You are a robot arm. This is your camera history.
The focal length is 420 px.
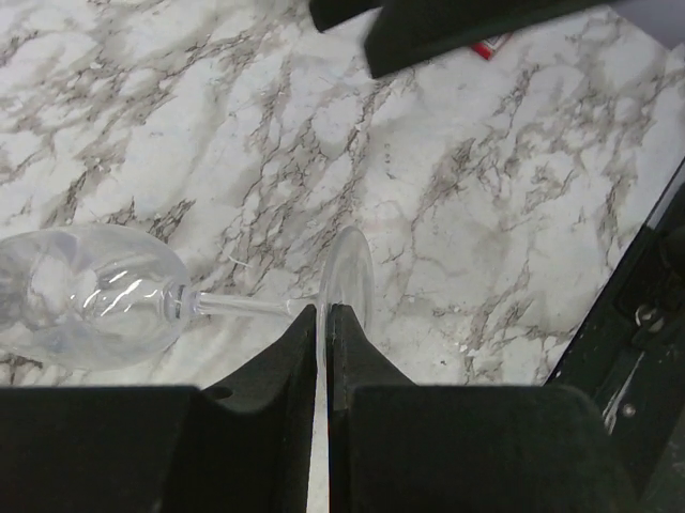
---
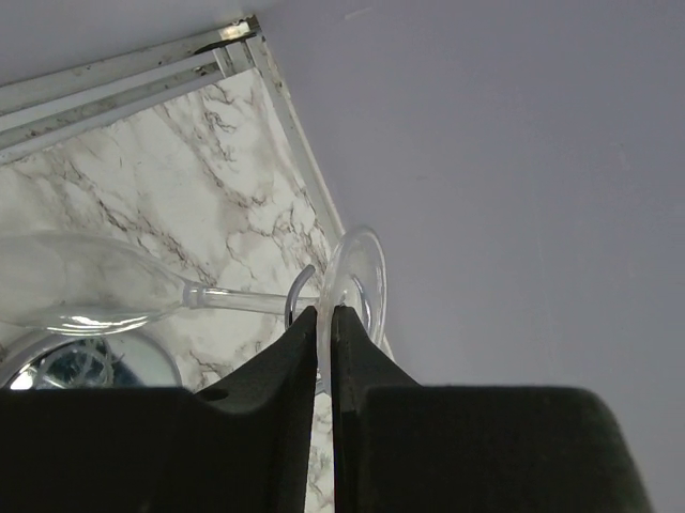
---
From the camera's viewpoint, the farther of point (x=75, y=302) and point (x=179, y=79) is point (x=179, y=79).
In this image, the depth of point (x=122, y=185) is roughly 13.0 inches.
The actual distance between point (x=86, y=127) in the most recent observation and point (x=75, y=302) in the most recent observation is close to 5.2 inches.
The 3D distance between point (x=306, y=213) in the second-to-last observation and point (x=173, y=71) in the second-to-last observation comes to 8.3 inches.
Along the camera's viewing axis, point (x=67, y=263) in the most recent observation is 11.7 inches out.
